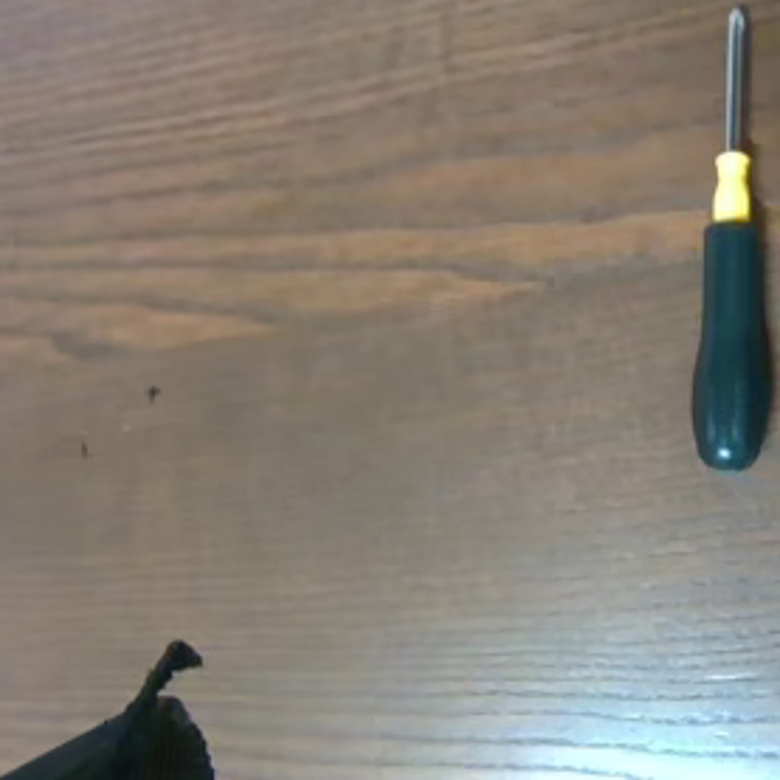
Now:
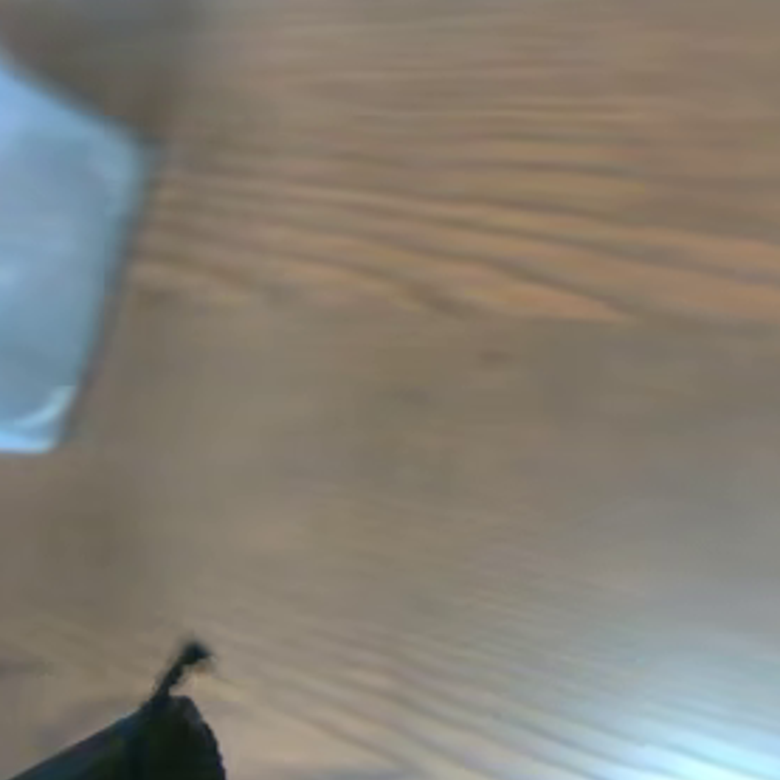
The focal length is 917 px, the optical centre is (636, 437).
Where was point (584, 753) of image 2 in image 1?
[306, 763]
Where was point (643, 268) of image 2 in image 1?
[272, 275]
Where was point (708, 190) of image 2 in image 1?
[318, 186]
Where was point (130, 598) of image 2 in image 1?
out of view
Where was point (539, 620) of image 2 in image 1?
[239, 644]
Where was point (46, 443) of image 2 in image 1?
out of view
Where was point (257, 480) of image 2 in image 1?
out of view
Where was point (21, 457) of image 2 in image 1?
out of view
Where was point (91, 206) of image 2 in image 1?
out of view
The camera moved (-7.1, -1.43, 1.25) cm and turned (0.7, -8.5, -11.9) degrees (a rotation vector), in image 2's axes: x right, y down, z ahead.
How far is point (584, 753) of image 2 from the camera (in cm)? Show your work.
Same point in image 1: (306, 763)
Lens distortion: small
Without the rotation = (306, 763) rotated by (-0.7, 8.5, 11.9) degrees = (393, 702)
Parallax in x = 393 - 584 = -191 px
Pixels from centre = 393 - 636 = -243 px
Depth = (focal length * move right - pixels from centre * move ahead) / parallax = (917 * (-7.1) - (-243) * 1.25) / (-191) = (-6510.7 - (-303.75)) / (-191) = -6206.95 / (-191) = 32.5 cm
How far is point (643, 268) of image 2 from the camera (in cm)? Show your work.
Same point in image 1: (272, 275)
Lens distortion: small
Without the rotation = (272, 275) rotated by (-0.7, 8.5, 11.9) degrees = (459, 239)
Parallax in x = 459 - 643 = -184 px
Pixels from centre = 459 - 636 = -177 px
Depth = (focal length * move right - pixels from centre * move ahead) / parallax = (917 * (-7.1) - (-177) * 1.25) / (-184) = (-6510.7 - (-221.25)) / (-184) = -6289.45 / (-184) = 34.2 cm
